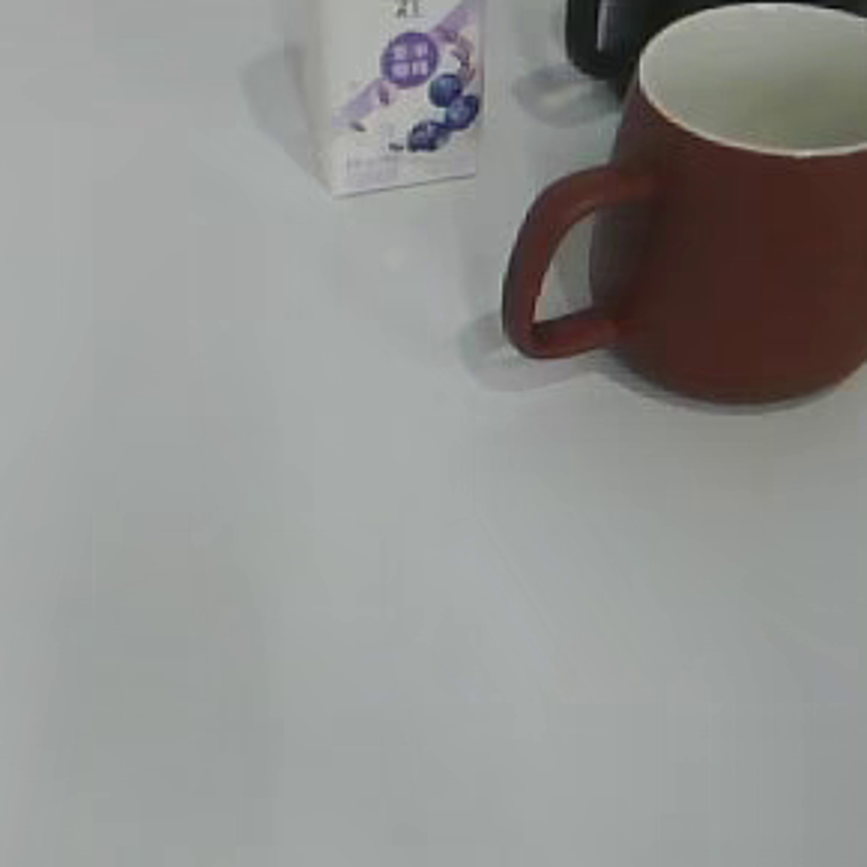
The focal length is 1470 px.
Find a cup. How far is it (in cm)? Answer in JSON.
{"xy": [757, 198], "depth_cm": 37.6}
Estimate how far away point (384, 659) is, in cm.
36.9
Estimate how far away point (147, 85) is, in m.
0.57
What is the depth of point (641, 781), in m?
0.34
